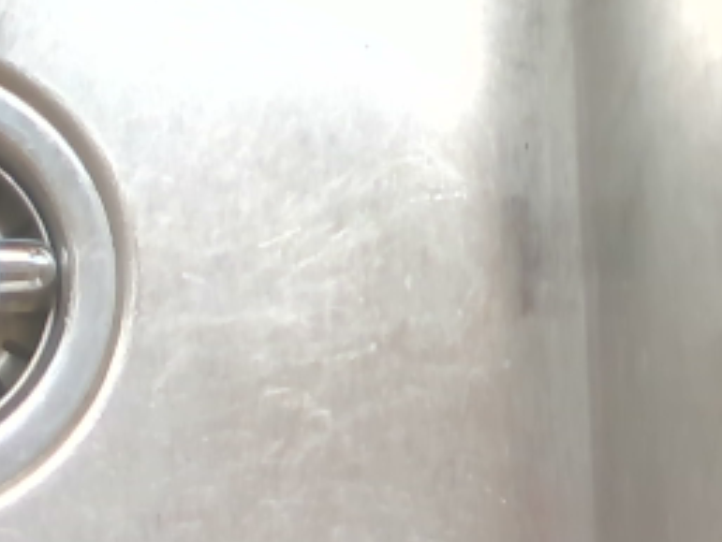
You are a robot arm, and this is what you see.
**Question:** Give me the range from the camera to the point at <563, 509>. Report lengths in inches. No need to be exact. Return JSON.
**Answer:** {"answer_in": 16}

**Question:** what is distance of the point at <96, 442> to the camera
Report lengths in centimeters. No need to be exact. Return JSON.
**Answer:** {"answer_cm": 41}

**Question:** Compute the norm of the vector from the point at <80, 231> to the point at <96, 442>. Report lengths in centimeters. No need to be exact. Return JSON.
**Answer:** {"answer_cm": 5}

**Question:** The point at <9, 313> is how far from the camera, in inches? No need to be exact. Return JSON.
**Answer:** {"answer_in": 17}

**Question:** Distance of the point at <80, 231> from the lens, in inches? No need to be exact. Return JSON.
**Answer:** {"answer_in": 16}

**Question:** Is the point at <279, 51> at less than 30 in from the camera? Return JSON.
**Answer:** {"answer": true}

